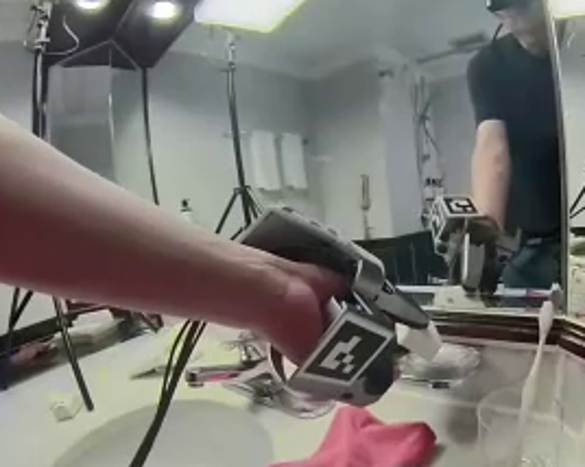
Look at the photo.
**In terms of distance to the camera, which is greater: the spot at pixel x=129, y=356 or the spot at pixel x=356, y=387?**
The spot at pixel x=129, y=356

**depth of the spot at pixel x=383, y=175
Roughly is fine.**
206 cm

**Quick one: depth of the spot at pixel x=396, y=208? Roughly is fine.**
209 cm

